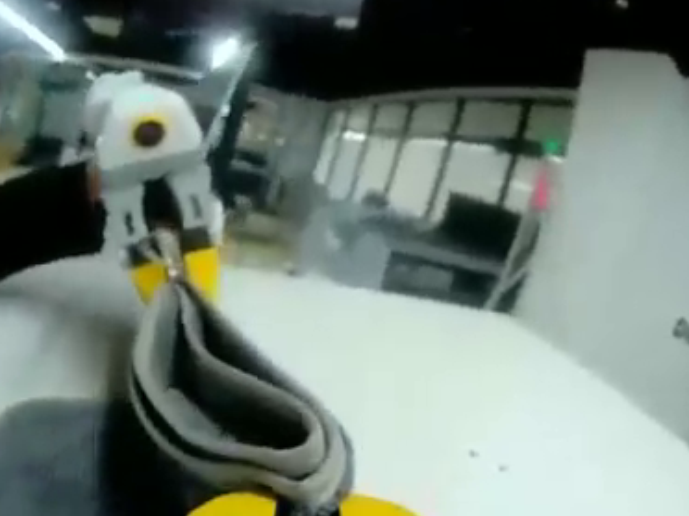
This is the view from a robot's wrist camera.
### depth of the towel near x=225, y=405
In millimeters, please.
About 133 millimeters

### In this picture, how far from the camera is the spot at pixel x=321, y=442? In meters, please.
About 0.099 meters

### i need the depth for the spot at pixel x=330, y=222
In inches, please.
About 104.9 inches

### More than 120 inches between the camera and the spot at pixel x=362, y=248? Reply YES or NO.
NO

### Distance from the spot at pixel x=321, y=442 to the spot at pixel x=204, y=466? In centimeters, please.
About 4.0 centimeters

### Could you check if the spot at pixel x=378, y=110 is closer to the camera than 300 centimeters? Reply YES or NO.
NO

